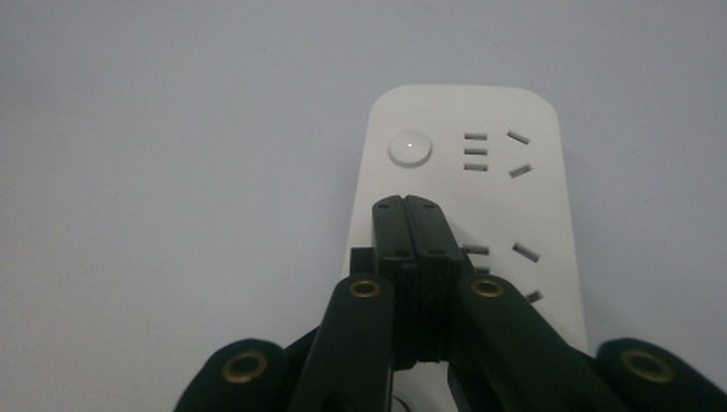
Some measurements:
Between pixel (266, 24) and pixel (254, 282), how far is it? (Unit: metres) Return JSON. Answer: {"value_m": 0.159}
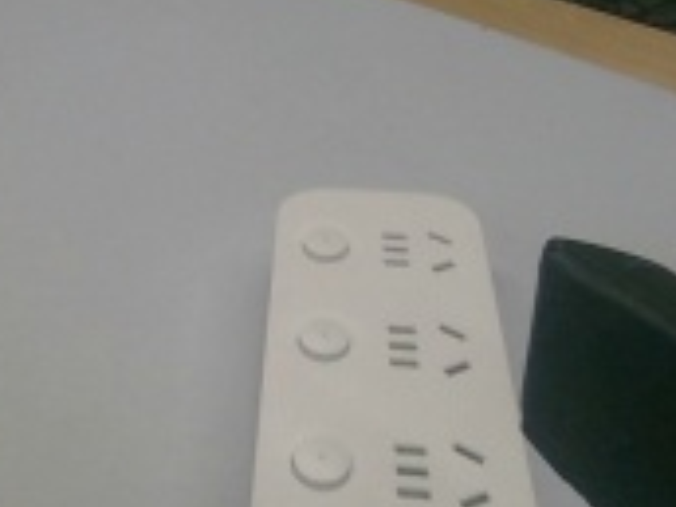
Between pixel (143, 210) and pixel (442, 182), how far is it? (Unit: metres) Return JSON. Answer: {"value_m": 0.123}
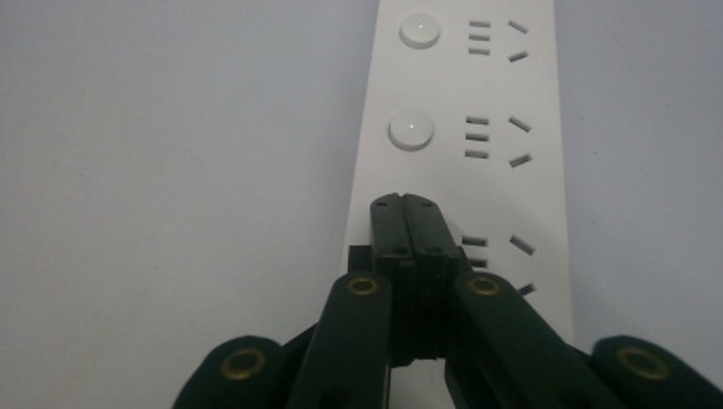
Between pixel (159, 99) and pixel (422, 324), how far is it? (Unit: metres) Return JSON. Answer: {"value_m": 0.153}
